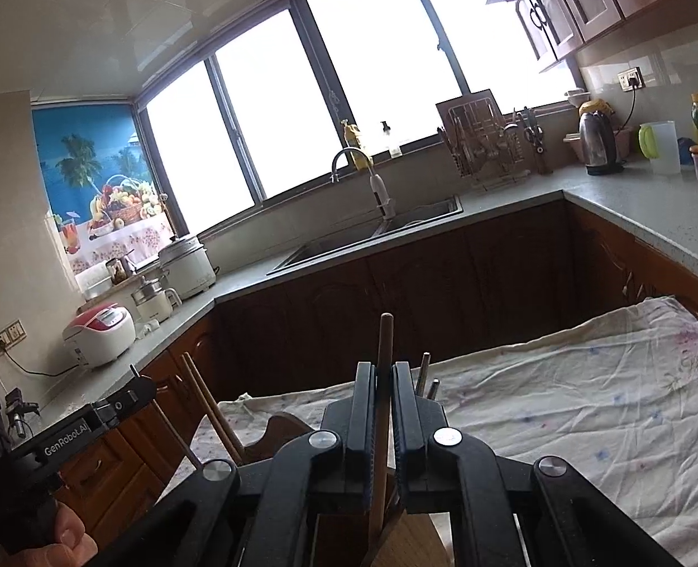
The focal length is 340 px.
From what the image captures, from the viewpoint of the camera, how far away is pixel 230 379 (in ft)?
4.602

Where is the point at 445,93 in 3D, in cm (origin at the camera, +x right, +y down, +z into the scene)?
(48.5, -99.2, 154.2)

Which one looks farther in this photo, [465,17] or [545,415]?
[465,17]

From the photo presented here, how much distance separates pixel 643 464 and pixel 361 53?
78.58 inches

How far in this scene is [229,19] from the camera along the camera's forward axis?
1.565m

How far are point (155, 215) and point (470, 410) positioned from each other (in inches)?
90.19

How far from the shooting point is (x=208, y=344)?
52.64 inches

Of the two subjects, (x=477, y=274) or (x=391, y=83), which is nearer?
(x=477, y=274)

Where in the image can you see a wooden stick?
[384, 346]

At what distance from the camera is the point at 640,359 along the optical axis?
29.1 cm

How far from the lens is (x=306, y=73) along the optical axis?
169.0 centimetres

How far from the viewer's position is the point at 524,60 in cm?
134.6

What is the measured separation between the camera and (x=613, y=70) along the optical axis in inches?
37.62

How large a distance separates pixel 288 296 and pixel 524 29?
64.11 inches

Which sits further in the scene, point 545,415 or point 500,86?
point 500,86

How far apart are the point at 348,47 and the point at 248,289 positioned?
54.99 inches

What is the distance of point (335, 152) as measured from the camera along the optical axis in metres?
1.826

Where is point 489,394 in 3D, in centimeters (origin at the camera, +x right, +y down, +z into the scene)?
(16.9, 13.6, 37.8)
